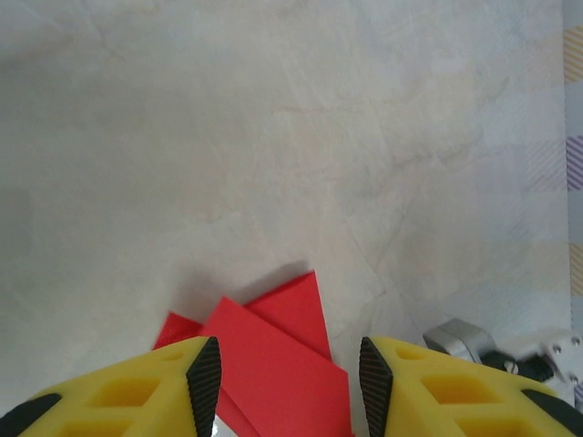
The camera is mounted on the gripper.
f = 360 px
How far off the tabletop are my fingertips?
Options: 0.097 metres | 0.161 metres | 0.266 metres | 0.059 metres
0.059 metres
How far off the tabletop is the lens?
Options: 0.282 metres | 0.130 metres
0.130 metres
